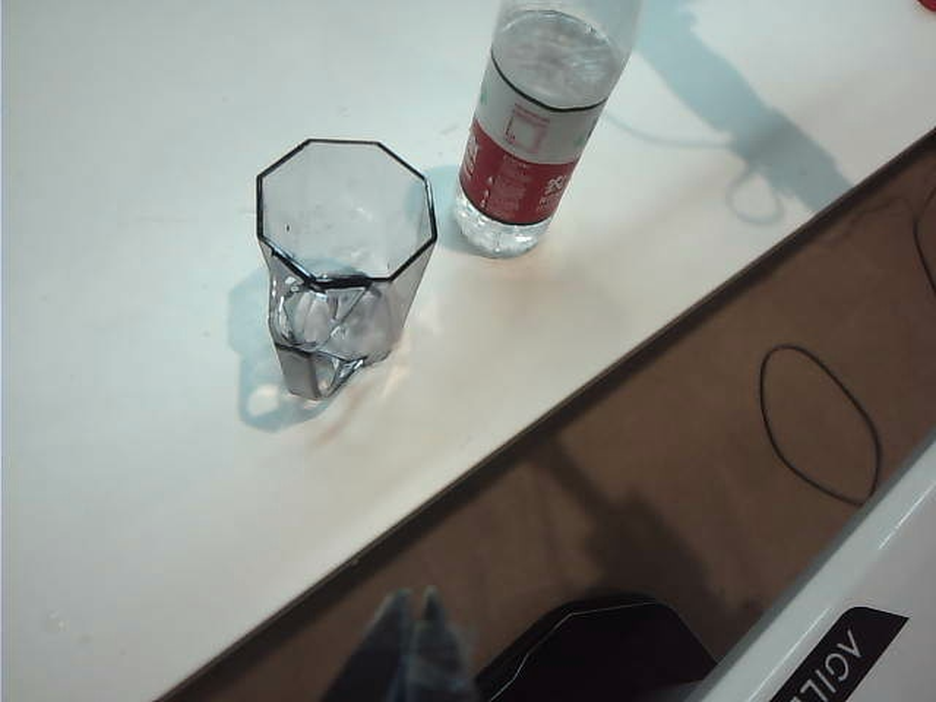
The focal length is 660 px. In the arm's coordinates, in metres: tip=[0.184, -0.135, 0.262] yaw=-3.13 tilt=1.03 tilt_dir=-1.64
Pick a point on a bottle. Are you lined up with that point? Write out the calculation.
Bottle: at (560, 51)
Going straight down, the gripper lands at: (375, 698)
Gap right in the image ~ 0.053 m
Gap up in the image ~ 0.255 m
Image right, in the arm's axes = (cos(yaw), sin(yaw)) = (cos(-3.13), sin(-3.13)) = (-1.000, -0.012)
Image up, in the arm's axes = (-sin(yaw), cos(yaw)) = (0.012, -1.000)
Move = gap right * image right + gap up * image up = 0.053 * (-1.000, -0.012) + 0.255 * (0.012, -1.000) = (-0.050, -0.256) m
Goal = tip + move = (0.184, -0.135) + (-0.050, -0.256) = (0.134, -0.391) m
Distance to move = sqrt((-0.050)**2 + (-0.256)**2) = 0.261 m
Lined up (within 0.02 m)? 0.261 >= 0.02, so no
